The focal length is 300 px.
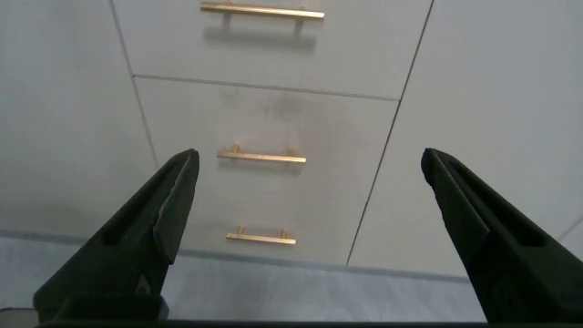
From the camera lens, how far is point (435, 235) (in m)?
0.628

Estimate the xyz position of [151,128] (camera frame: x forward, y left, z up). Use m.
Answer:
(0.492, 0.229, 0.061)

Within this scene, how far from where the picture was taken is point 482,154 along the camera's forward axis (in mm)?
488

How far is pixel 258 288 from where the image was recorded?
0.750m

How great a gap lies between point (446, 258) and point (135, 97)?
717 millimetres

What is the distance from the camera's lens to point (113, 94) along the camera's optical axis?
0.452m

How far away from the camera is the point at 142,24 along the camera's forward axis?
1.250 feet

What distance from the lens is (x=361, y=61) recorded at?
399mm

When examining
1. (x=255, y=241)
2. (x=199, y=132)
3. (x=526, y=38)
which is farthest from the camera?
(x=255, y=241)

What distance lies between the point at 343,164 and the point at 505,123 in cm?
25.1

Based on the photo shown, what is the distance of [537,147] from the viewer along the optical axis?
476mm

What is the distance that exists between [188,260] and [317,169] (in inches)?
19.73

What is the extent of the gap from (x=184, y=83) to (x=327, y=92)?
209 mm

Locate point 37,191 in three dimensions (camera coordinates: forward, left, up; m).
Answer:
(0.637, 0.544, -0.056)

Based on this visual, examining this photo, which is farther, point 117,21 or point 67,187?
point 67,187

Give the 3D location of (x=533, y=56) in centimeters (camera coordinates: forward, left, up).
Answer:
(38.2, -31.5, 14.2)

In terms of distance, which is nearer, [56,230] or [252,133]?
[252,133]

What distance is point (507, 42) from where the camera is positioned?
0.372 m

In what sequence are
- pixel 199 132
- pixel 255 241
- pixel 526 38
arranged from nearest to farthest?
pixel 526 38 < pixel 199 132 < pixel 255 241

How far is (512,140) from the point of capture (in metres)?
0.469

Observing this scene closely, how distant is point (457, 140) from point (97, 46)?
21.62 inches

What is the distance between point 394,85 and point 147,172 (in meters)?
0.458

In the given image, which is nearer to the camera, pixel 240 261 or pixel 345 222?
pixel 345 222
